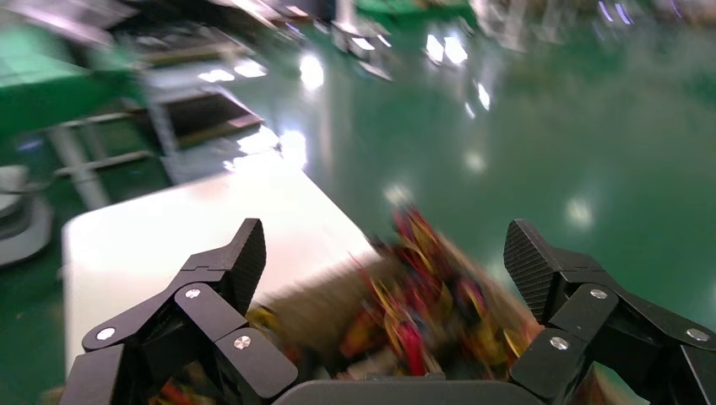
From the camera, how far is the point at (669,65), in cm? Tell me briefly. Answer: The range from the camera to the point at (669,65) is 322.8 centimetres.
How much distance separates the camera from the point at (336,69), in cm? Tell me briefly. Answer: The point at (336,69) is at a depth of 351.8 centimetres.
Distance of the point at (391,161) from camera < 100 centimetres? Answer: Nope
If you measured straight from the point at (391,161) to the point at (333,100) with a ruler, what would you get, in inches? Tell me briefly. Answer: The straight-line distance between the point at (391,161) and the point at (333,100) is 39.6 inches.
